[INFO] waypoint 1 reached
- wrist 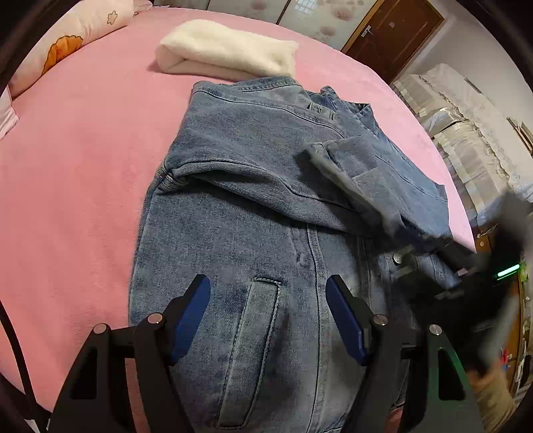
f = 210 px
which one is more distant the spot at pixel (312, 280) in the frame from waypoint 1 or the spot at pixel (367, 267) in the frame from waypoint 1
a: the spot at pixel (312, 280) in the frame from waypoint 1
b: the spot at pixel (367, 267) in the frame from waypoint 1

b

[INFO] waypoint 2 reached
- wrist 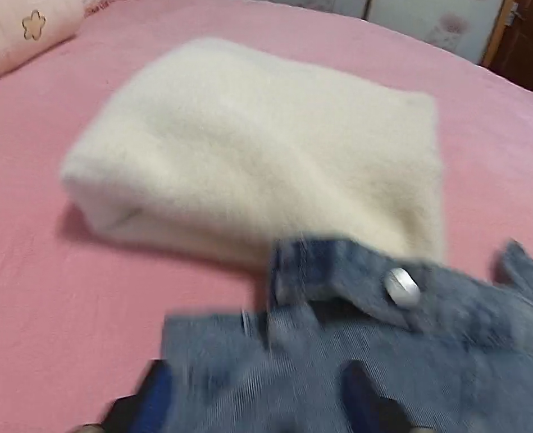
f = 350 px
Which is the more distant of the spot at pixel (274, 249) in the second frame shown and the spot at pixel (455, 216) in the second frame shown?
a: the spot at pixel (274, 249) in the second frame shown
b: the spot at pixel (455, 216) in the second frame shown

b

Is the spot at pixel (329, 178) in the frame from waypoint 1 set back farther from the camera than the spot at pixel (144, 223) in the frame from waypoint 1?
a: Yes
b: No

a

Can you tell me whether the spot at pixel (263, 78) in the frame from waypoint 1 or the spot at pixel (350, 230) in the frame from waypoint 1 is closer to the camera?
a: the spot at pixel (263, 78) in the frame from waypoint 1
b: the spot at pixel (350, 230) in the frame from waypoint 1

b

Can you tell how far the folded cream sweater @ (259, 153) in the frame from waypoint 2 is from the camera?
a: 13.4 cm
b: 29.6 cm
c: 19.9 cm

c

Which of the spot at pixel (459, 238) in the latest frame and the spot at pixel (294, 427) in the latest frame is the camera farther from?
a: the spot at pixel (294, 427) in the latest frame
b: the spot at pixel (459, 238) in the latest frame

b

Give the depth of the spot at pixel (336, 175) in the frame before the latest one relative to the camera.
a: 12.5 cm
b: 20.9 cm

b

